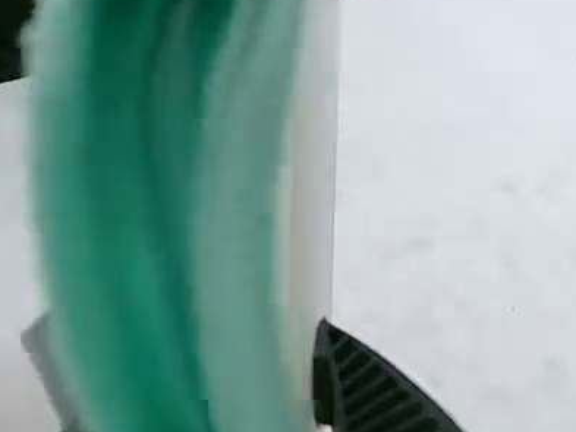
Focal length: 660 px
Query: Distance of the green pouch seen at (178, 287) from the lens?
Result: ~3 inches
Query: Ranking the point at (390, 217) and the point at (249, 419) by distance from the camera, which comes out farther?
Result: The point at (390, 217)
Query: Which one is farther, camera-wise: the point at (532, 308) or the point at (151, 409)?
Result: The point at (532, 308)
Query: Now find how far the point at (151, 75) is from the green pouch seen at (178, 287).
Result: ~1 inch
Query: How far is it from the point at (532, 308) over to the point at (160, 325)?
Result: ~10 inches
